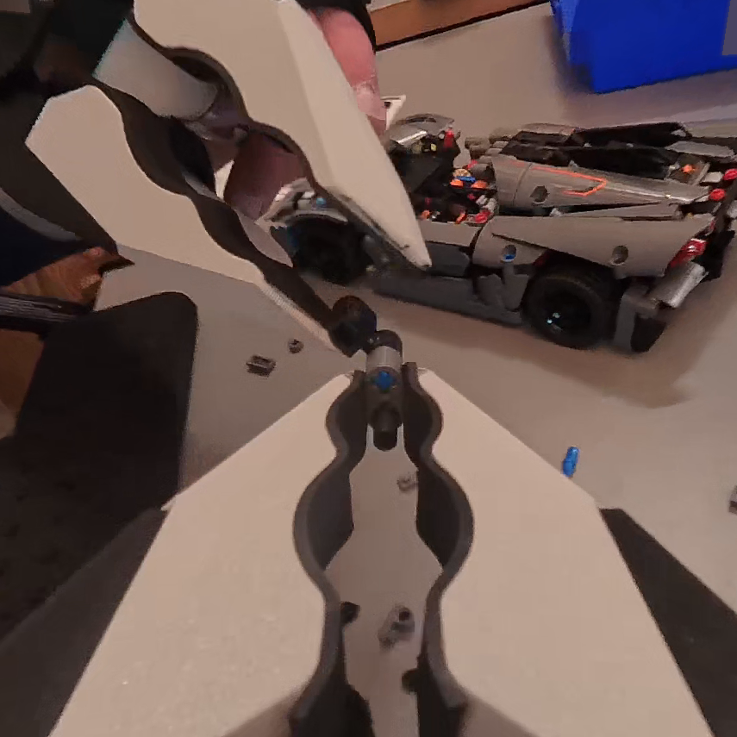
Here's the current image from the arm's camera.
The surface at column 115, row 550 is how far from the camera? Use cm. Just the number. 8.6
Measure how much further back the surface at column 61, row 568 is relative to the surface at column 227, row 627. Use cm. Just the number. 23.0
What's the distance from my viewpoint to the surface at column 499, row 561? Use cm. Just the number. 8.3
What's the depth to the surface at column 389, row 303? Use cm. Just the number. 42.6
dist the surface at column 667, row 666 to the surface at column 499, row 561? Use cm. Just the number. 2.2
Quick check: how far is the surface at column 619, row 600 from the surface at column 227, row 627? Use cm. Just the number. 4.5
